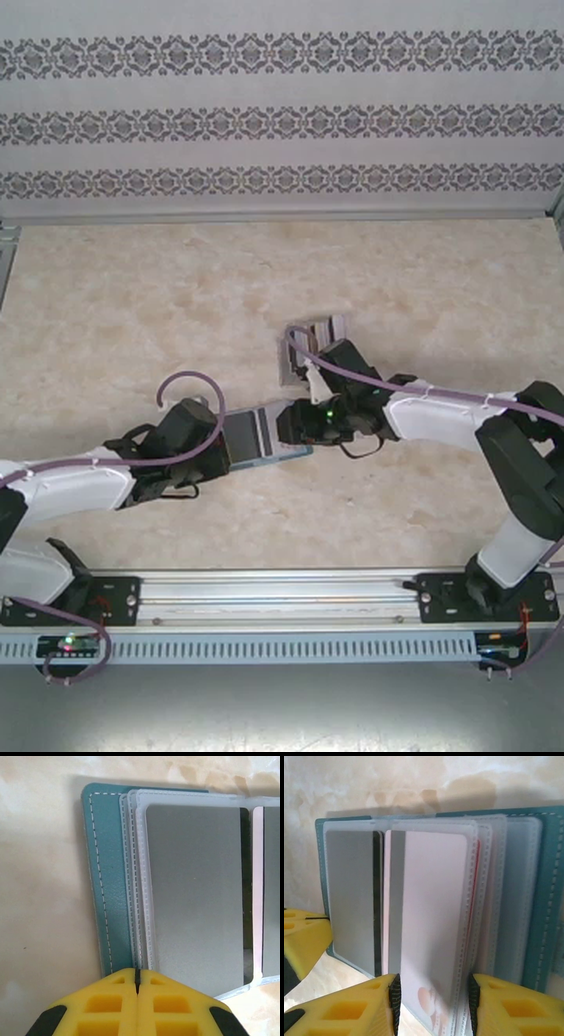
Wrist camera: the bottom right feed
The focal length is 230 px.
**Question:** Would you say the grey credit card at pixel (x=349, y=902) is left or right of the gripper?
**Answer:** Left.

**Question:** How far from the tips of my gripper is the pinkish credit card at pixel (x=430, y=913)? (in m) Roughly is fine.
**Answer:** 0.03 m away.

**Question:** Estimate depth: the grey credit card at pixel (x=349, y=902). (in m) Roughly is fine.
**Answer:** Around 0.14 m.

